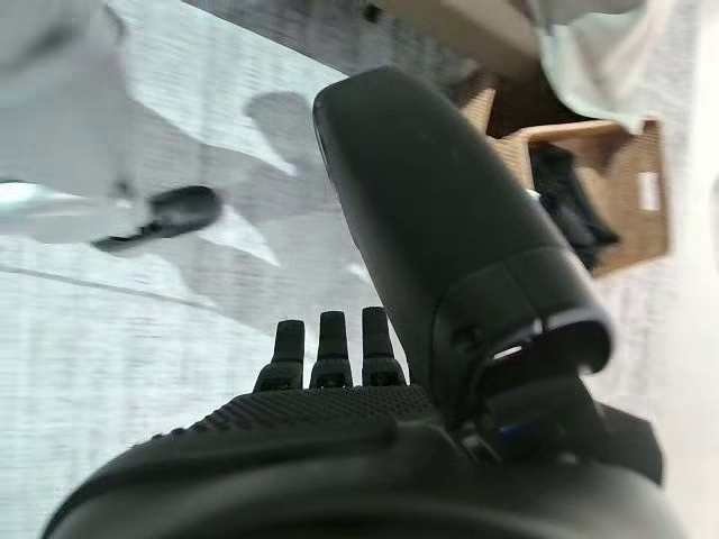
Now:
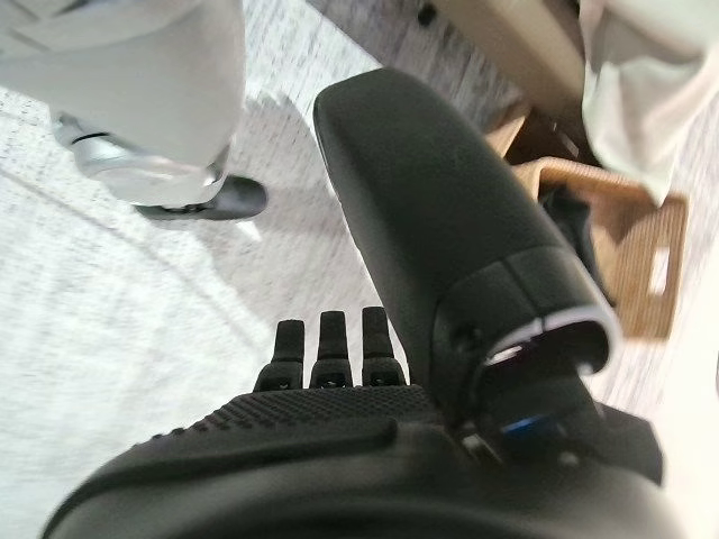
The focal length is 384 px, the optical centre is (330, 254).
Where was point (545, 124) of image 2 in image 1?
[510, 84]
